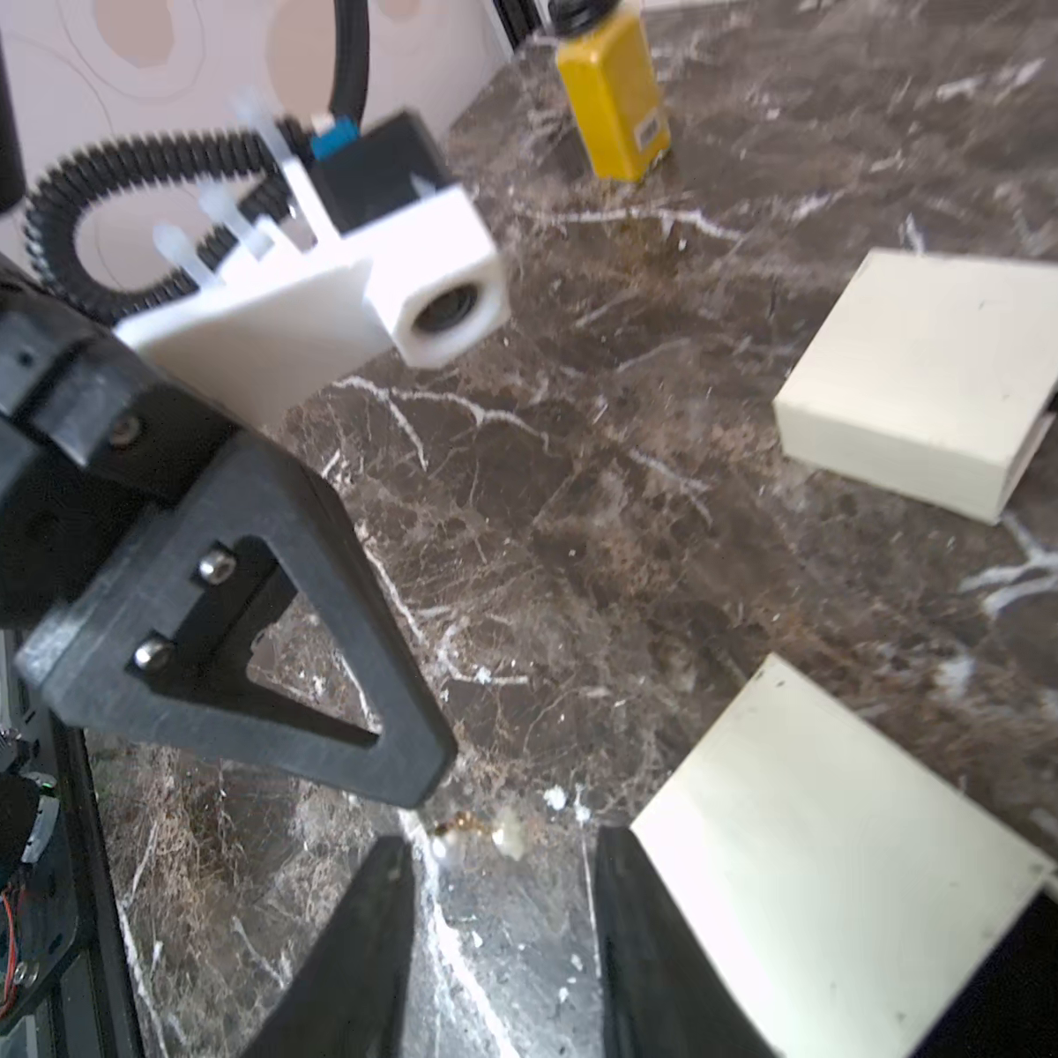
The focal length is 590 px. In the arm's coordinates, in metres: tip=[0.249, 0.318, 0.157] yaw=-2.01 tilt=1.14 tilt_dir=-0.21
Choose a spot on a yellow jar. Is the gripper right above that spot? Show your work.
Yellow jar: at (607, 78)
Where the gripper would land: (696, 925)
Error right in the picture: about 0.036 m, ignoring height (the point only appears left of the landing spot because of the viewpoint)
Error up in the picture: about 0.395 m
Picture right, in the arm's axes = (cos(yaw), sin(yaw)) = (cos(-2.01), sin(-2.01)) = (-0.425, -0.905)
Picture up, in the arm's axes = (-sin(yaw), cos(yaw)) = (0.905, -0.425)
Move = error right * picture right + error up * picture up = 0.036 * (-0.425, -0.905) + 0.395 * (0.905, -0.425) = (0.342, -0.200) m
Target = tip + move = (0.249, 0.318) + (0.342, -0.200) = (0.591, 0.118) m
Distance to move = sqrt(0.342^2 + (-0.200)^2) = 0.396 m
Lined up (within 0.02 m)? 0.396 >= 0.02, so no
